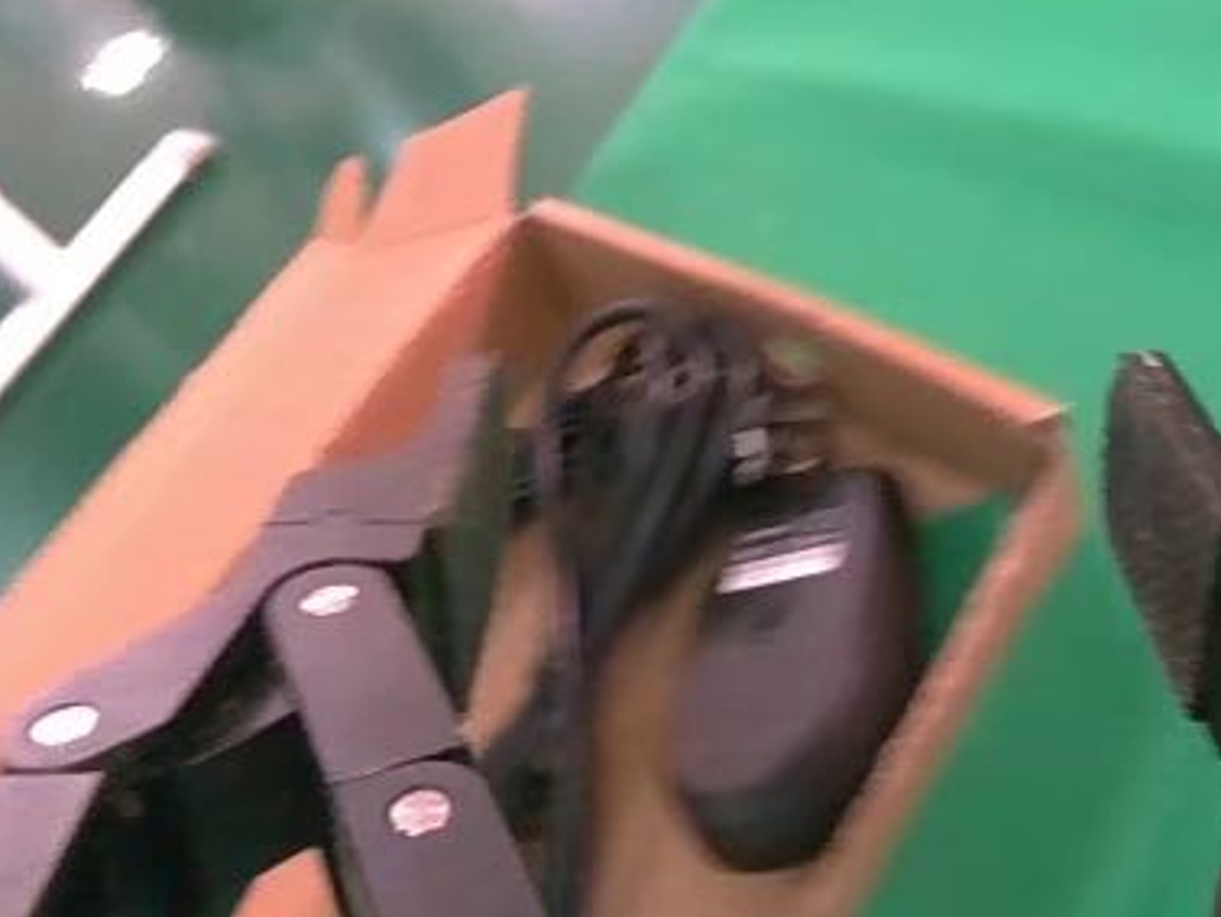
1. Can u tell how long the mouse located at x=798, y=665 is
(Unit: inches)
4.0 in
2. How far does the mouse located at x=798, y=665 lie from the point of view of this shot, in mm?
333 mm
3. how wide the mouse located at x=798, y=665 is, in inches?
2.1 in
